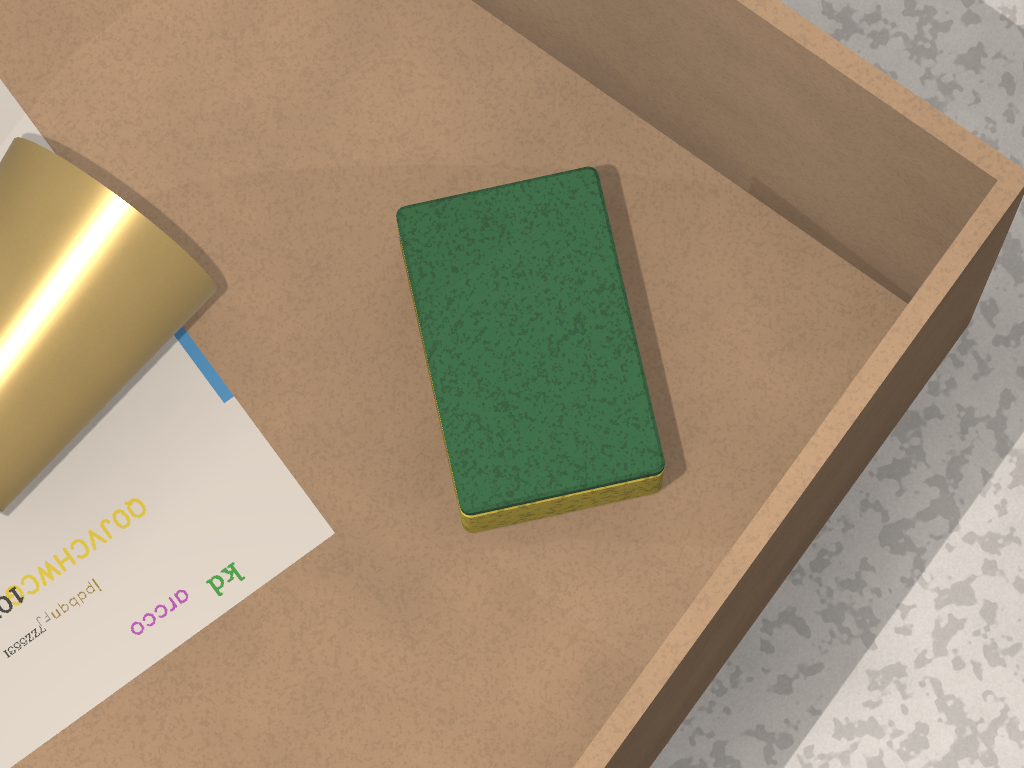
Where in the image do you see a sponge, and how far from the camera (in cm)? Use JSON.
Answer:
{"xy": [531, 349], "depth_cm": 121.4}

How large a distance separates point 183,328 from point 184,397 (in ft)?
0.06

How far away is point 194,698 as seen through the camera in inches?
48.48

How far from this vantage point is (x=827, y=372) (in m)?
1.25

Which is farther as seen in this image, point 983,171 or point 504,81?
point 504,81

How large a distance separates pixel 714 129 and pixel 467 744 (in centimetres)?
18.0

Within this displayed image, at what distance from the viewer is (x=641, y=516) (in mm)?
1240

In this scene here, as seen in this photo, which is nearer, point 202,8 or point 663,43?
point 663,43

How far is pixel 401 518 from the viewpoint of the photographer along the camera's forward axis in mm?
1241

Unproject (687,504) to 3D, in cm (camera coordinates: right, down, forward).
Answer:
(4.8, 3.3, 124.1)

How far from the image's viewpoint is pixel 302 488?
1243 millimetres

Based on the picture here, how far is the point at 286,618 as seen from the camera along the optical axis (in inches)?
48.64

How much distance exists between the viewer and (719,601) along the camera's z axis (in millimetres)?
1067

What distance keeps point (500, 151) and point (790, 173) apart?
0.308 ft

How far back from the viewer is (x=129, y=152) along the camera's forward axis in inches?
49.68

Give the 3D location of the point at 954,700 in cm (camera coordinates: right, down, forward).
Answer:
(12.1, 8.6, 123.2)

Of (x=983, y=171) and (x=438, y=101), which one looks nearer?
(x=983, y=171)

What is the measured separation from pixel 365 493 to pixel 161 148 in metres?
0.11
